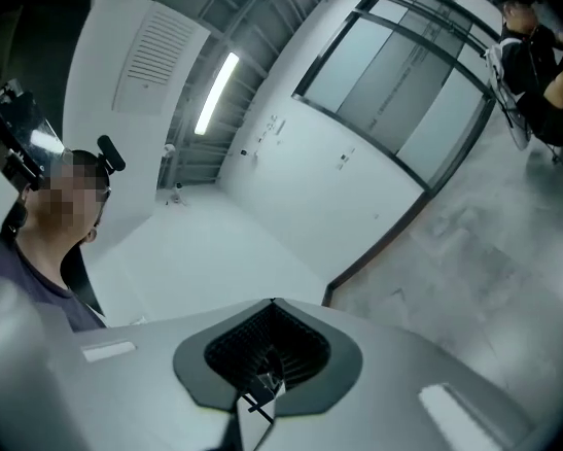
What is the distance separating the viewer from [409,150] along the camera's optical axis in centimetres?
171.4

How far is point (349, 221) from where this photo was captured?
2.327 metres

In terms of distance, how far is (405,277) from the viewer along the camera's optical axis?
4.307 feet

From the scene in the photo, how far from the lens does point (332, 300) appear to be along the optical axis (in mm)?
2302

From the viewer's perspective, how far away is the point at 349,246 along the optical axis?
2409 millimetres

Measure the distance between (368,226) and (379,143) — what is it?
121.5 centimetres

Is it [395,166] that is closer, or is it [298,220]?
[395,166]

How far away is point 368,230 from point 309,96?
7.700 ft

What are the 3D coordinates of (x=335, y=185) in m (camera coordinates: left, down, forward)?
(-0.826, -0.608, 2.299)

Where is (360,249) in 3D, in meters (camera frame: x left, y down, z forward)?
(-1.266, 0.387, 2.340)

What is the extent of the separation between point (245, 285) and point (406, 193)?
8.303 feet

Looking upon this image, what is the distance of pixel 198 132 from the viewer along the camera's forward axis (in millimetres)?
1913

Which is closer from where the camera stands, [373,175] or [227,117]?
[373,175]

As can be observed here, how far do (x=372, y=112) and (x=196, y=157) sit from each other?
9.914 ft

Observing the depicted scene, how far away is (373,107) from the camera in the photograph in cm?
175.5

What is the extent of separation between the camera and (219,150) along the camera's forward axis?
283.7cm

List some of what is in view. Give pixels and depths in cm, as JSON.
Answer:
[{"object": "white wall", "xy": [285, 189], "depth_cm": 266.6}]

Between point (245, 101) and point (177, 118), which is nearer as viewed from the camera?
point (177, 118)
